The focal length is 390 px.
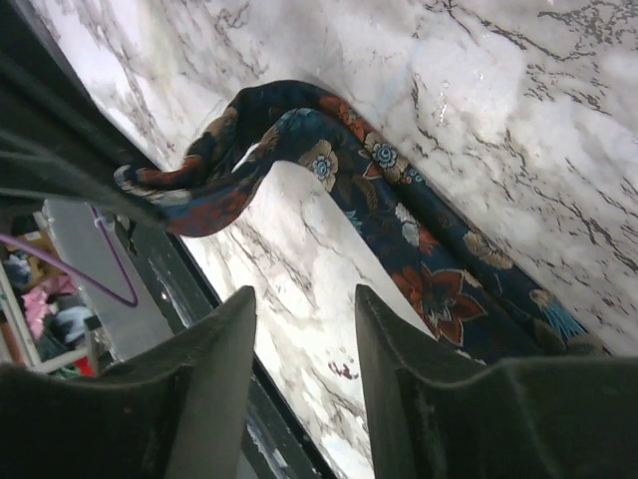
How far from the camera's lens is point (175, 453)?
6.6 centimetres

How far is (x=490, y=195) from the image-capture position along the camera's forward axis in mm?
138

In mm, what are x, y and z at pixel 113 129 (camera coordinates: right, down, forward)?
(-65, -35, 121)

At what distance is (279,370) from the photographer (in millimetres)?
299

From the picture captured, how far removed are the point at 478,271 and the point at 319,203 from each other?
0.090m

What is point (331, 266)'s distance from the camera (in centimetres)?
21.5

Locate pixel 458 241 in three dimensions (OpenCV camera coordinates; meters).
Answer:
(0.052, 0.000, 0.148)

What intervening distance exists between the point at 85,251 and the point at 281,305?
585 mm

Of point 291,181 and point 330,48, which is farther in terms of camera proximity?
point 291,181

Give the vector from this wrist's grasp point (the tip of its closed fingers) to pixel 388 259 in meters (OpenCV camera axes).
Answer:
(0.034, -0.012, 0.014)

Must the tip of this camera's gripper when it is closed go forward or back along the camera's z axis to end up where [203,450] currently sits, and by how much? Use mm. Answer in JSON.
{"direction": "back", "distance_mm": 69}

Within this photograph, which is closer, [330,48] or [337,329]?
[330,48]

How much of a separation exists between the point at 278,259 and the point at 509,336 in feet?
0.487

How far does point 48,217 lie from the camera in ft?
2.854

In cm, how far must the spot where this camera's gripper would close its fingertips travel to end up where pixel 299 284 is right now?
9.5

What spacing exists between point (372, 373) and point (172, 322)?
1.280 feet

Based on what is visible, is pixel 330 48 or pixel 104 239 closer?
pixel 330 48

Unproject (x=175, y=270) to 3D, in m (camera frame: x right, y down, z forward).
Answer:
(-0.147, 0.030, 0.394)

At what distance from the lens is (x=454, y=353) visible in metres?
0.083

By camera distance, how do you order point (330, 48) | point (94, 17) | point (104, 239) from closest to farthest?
1. point (330, 48)
2. point (94, 17)
3. point (104, 239)

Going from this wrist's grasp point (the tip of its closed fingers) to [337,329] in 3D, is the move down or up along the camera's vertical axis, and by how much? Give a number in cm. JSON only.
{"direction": "down", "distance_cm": 3.2}

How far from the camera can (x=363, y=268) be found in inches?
7.77

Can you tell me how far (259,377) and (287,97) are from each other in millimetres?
246

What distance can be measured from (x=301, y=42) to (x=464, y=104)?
8.6cm

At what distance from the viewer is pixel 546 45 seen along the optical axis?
0.113 metres

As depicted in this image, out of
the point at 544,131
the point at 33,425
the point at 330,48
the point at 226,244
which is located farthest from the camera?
the point at 226,244

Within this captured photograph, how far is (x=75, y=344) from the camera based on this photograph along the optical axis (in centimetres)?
179.3
